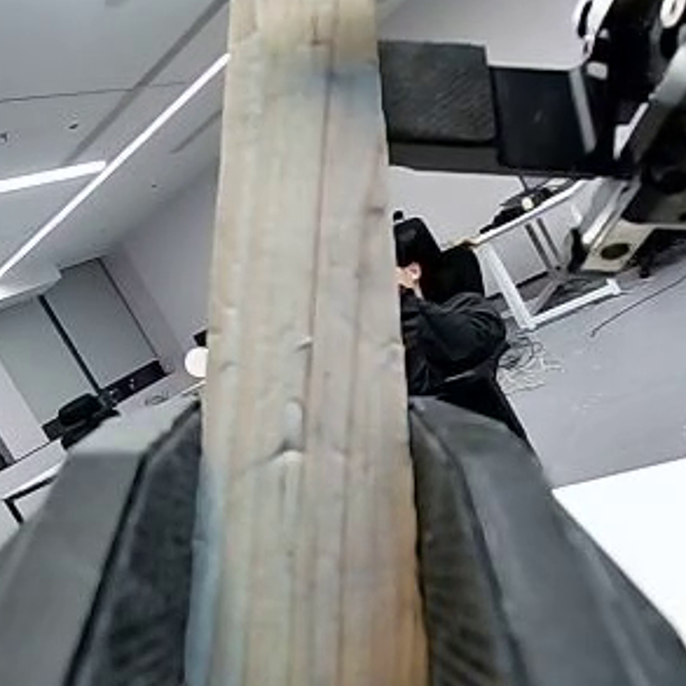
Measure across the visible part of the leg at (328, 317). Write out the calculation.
Actual size ≈ 2.6 cm
Edges: (211, 317), (399, 317)
Size in the image = 399 - 211 = 188 px
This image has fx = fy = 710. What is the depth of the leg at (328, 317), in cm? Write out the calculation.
Distance = focal length × actual size / size in the image = 710 × 2.6 / 188 = 9.8 cm
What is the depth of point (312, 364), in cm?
9.4
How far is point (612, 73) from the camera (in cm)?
17.2
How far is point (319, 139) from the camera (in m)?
0.111
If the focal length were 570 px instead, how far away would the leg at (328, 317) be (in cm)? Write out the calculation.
Distance = focal length × actual size / size in the image = 570 × 2.6 / 188 = 7.9 cm
